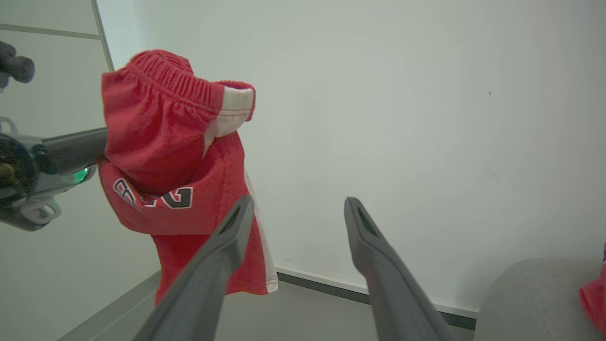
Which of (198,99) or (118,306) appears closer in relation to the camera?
(198,99)

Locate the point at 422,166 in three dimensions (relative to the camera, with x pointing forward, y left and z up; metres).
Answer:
(0.527, -0.278, 0.050)

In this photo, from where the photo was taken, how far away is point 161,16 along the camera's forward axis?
0.75 meters

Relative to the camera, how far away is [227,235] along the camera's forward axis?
8.7 centimetres

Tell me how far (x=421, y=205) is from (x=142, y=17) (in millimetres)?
1070

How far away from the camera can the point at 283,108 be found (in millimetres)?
650

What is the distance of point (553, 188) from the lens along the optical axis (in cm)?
42.1

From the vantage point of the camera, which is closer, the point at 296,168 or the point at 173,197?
the point at 173,197

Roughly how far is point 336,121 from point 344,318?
57.5 centimetres

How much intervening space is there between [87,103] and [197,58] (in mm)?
342

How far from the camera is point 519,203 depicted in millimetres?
458

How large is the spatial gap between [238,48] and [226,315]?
834 millimetres

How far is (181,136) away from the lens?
5.68 inches

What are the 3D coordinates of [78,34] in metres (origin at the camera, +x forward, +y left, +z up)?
(0.555, 0.568, 0.393)

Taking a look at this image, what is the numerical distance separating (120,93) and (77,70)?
683mm

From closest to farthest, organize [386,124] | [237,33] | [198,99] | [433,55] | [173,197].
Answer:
[198,99], [173,197], [433,55], [386,124], [237,33]

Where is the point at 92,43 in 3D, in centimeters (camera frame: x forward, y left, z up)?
(58.2, 55.2, 38.2)

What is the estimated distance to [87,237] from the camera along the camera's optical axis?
0.66 meters

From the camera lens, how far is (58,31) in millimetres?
507

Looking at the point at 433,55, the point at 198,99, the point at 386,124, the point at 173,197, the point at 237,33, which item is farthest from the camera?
the point at 237,33

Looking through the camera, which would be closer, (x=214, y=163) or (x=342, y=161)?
(x=214, y=163)

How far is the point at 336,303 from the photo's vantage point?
29.42 inches

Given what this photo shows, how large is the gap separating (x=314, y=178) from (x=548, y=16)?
1.844 feet
